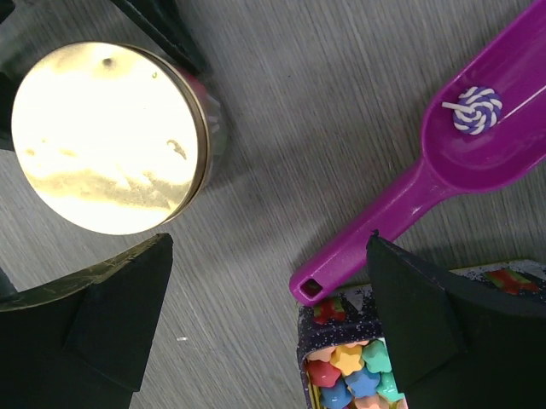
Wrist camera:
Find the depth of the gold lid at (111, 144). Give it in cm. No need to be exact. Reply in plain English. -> The gold lid at (111, 144) sits 14 centimetres from the camera.
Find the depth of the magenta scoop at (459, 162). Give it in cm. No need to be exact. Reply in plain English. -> The magenta scoop at (459, 162) sits 18 centimetres from the camera.
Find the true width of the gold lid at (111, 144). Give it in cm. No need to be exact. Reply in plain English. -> The gold lid at (111, 144) is approximately 8 centimetres in width.
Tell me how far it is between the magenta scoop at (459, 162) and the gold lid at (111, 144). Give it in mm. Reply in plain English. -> In the real scene, the magenta scoop at (459, 162) and the gold lid at (111, 144) are separated by 171 millimetres, point to point.
